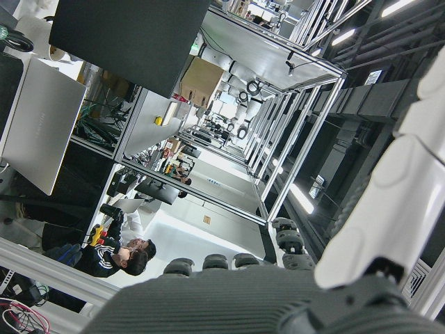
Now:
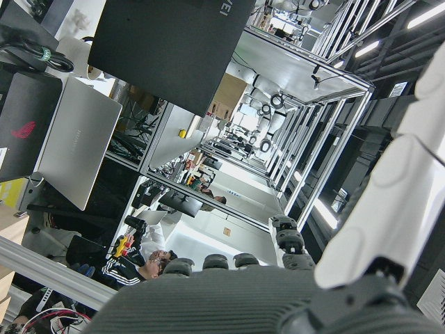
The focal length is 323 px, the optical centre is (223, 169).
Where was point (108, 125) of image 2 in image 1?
[74, 108]
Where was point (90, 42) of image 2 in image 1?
[51, 21]
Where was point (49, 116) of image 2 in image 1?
[10, 98]
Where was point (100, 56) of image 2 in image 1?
[61, 35]
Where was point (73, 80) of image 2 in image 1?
[36, 61]
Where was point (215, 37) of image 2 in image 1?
[179, 17]
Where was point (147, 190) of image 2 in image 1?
[123, 178]
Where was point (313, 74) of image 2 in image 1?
[288, 60]
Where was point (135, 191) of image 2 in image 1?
[110, 179]
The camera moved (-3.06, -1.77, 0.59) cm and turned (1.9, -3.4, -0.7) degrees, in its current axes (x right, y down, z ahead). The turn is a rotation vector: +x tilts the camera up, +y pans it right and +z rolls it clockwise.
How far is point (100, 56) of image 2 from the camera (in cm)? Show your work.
In image 1: (61, 35)
Lens distortion: small
Without the rotation = (61, 35) rotated by (-1.9, 3.4, 0.7) degrees = (88, 49)
Disparity in x = 88 - 100 = -12 px
Pixels from centre = 88 - 223 = -135 px
Depth = (focal length · move right - pixels from centre · move ahead) / disparity = (323 · (-3.06) - (-135) · 0.59) / (-12) = (-988.38 - (-79.65)) / (-12) = -908.73 / (-12) = 75.7 cm
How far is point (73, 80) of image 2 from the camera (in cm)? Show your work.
In image 1: (36, 61)
Lens distortion: small
Without the rotation = (36, 61) rotated by (-1.9, 3.4, 0.7) degrees = (64, 74)
Disparity in x = 64 - 73 = -9 px, too small to triangulate
Estimated depth ≈ 86.9 cm
